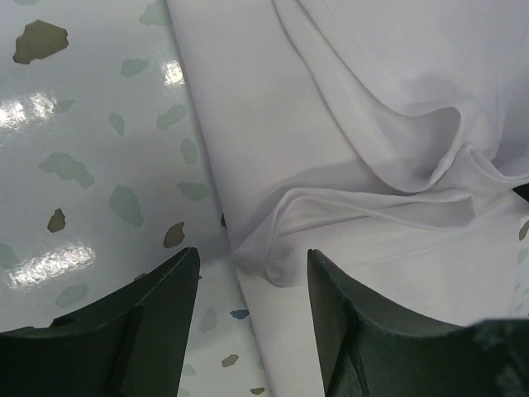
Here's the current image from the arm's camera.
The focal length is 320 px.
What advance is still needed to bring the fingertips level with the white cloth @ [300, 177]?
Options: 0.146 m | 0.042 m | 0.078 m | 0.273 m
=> 0.042 m
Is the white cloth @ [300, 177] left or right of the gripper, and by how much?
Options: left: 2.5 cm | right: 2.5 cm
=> right: 2.5 cm
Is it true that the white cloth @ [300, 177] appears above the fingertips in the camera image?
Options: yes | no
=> yes
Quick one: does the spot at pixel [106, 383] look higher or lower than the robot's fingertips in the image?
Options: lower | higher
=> lower
